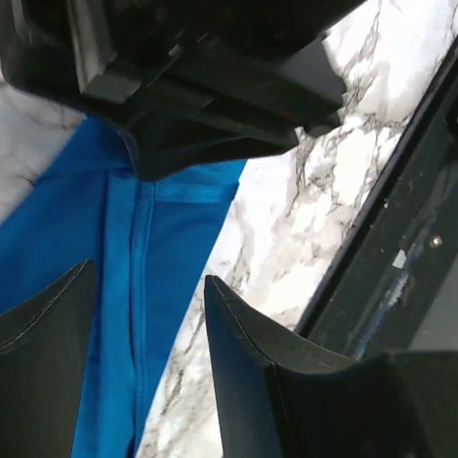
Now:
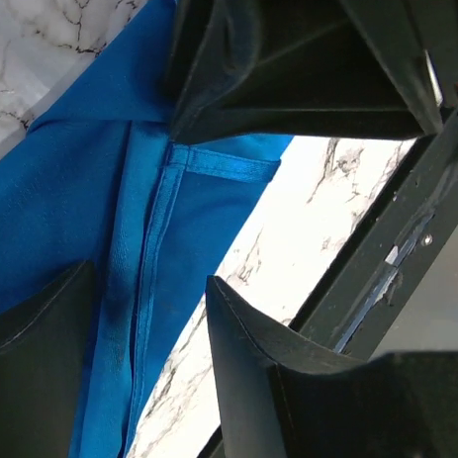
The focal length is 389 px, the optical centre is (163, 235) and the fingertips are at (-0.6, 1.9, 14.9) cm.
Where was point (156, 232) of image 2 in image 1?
[139, 249]
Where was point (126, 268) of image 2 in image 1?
[118, 280]
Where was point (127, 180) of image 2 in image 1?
[110, 212]
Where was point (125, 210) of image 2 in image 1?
[112, 234]
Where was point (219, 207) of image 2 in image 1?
[190, 226]
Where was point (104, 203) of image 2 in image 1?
[96, 231]
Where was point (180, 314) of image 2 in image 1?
[172, 315]
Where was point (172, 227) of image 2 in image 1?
[152, 244]
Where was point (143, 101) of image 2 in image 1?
[112, 155]
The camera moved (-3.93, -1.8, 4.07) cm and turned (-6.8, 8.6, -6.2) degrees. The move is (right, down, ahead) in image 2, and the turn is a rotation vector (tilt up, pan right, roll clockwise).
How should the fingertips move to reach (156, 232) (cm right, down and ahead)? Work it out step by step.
Match in image 1: (139, 249)
Lens distortion: small
Corrected for the turn = (139, 249) rotated by (6.8, -8.6, 6.2) degrees = (80, 197)
Parallax in x = 80 − 156 = -76 px
Pixels from centre = 80 − 163 = -83 px
Depth = (focal length × move right − pixels from centre × move ahead) / parallax = (389 × (-3.93) − (-83) × 4.07) / (-76) = (-1528.77 − (-337.81)) / (-76) = -1190.96 / (-76) = 15.7 cm
Right of the camera = (x − centre x) × depth / focal length = (156 − 163) × 15.7 / 389 = -0.3 cm
Down from the camera = (y − centre y) × depth / focal length = (232 − 235) × 15.7 / 389 = -0.1 cm
From the fingertips = (right, down, depth) − fingertips = (-0.3, -0.1, 15.7) − (-0.6, 1.9, 14.9) = (0.3, -2.0, 0.8) cm
Between the fingers? no
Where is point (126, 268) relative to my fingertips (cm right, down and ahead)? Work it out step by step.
Match in image 1: (118, 280)
Lens distortion: small
Corrected for the turn = (118, 280) rotated by (6.8, -8.6, 6.2) degrees = (56, 226)
Parallax in x = 56 − 126 = -70 px
Pixels from centre = 56 − 163 = -107 px
Depth = (focal length × move right − pixels from centre × move ahead) / parallax = (389 × (-3.93) − (-107) × 4.07) / (-70) = (-1528.77 − (-435.49)) / (-70) = -1093.28 / (-70) = 15.6 cm
Right of the camera = (x − centre x) × depth / focal length = (126 − 163) × 15.6 / 389 = -1.5 cm
Down from the camera = (y − centre y) × depth / focal length = (268 − 235) × 15.6 / 389 = 1.3 cm
From the fingertips = (right, down, depth) − fingertips = (-1.5, 1.3, 15.6) − (-0.6, 1.9, 14.9) = (-0.9, -0.6, 0.7) cm
Between the fingers? maybe
